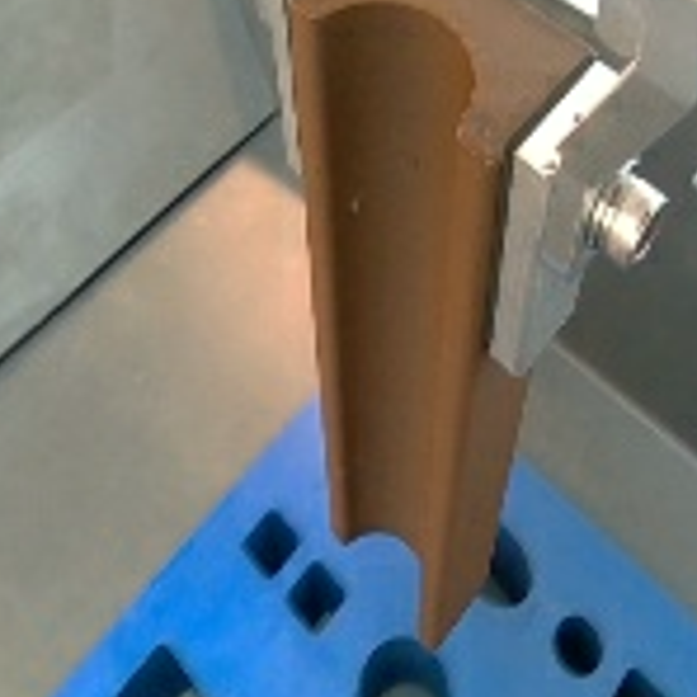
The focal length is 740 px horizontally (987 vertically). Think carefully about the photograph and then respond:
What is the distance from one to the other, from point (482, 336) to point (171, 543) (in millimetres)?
334

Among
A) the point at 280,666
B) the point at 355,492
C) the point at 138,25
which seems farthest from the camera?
the point at 138,25

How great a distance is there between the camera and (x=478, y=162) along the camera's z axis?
10.8 centimetres

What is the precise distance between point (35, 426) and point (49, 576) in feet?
0.278

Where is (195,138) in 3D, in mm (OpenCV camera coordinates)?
(-116, -120, 570)

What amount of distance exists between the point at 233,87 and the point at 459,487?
1.551 feet

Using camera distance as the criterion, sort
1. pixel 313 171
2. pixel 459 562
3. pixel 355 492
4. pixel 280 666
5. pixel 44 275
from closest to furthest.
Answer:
pixel 313 171 → pixel 459 562 → pixel 355 492 → pixel 280 666 → pixel 44 275

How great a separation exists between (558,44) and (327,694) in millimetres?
267

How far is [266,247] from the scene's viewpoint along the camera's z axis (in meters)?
0.531

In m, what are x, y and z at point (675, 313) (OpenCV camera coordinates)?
(0.178, -0.014, 0.392)

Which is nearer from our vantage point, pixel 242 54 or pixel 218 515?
pixel 218 515

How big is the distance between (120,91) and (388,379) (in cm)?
43.3

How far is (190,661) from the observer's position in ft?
1.127

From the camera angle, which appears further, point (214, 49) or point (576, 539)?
point (214, 49)

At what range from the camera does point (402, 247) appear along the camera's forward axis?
0.152m

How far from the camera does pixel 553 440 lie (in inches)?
17.24

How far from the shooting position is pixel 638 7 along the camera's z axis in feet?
0.314

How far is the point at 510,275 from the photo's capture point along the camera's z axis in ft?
0.389

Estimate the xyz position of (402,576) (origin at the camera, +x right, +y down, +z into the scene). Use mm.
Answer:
(27, 83, 354)

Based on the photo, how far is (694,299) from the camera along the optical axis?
0.379 meters

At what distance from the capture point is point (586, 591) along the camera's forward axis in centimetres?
34.2

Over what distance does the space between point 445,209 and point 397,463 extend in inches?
2.91

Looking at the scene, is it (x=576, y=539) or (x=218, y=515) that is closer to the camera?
(x=576, y=539)
